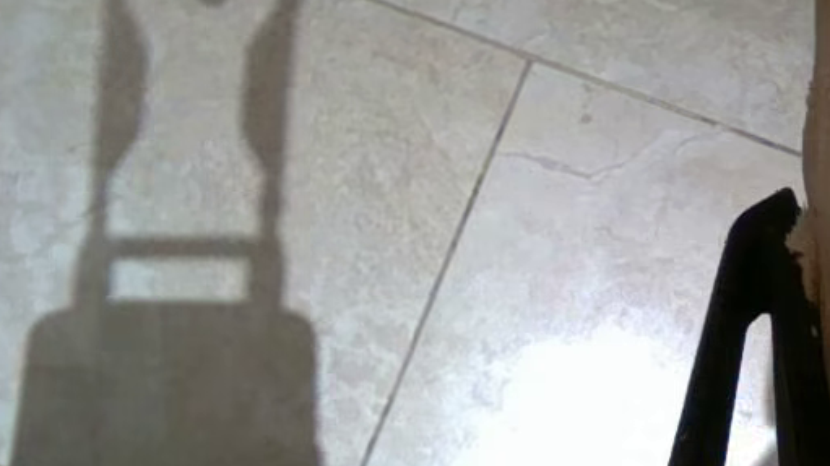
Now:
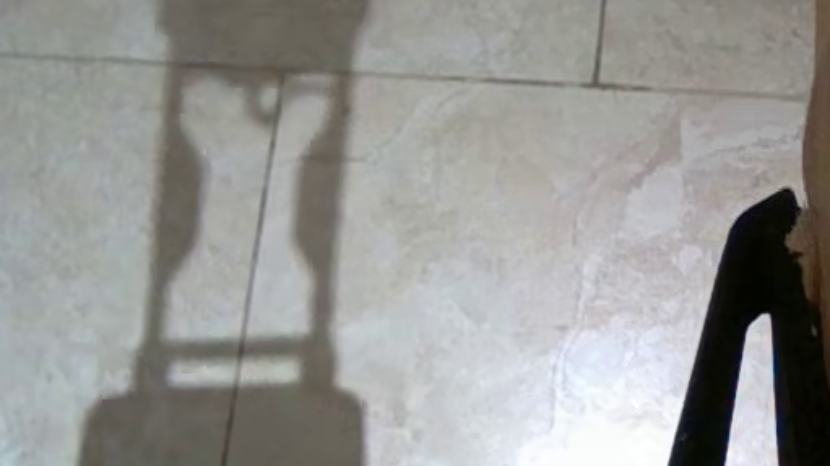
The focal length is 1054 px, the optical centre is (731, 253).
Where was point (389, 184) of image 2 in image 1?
[608, 209]
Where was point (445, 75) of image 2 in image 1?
[695, 112]
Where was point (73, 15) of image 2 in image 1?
out of view
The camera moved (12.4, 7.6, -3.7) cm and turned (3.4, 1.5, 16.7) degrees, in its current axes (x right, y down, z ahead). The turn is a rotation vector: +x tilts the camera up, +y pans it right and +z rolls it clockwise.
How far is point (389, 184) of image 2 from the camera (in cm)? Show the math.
Match in image 1: (608, 209)
Lens distortion: small
Without the rotation = (608, 209) rotated by (-3.4, -1.5, -16.7) degrees = (582, 312)
Disparity in x = 582 - 389 = 193 px
Pixels from centre = 582 - 731 = -149 px
Depth = (focal length * move right - pixels from centre * move ahead) / disparity = (1054 * 12.4 - (-149) * (-3.7)) / 193 = (13069.6 - 551.3) / 193 = 12518.3 / 193 = 64.9 cm
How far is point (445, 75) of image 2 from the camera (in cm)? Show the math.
Match in image 1: (695, 112)
Lens distortion: small
Without the rotation = (695, 112) rotated by (-3.4, -1.5, -16.7) degrees = (638, 194)
Disparity in x = 638 - 445 = 193 px
Pixels from centre = 638 - 731 = -93 px
Depth = (focal length * move right - pixels from centre * move ahead) / disparity = (1054 * 12.4 - (-93) * (-3.7)) / 193 = (13069.6 - 344.1) / 193 = 12725.5 / 193 = 65.9 cm
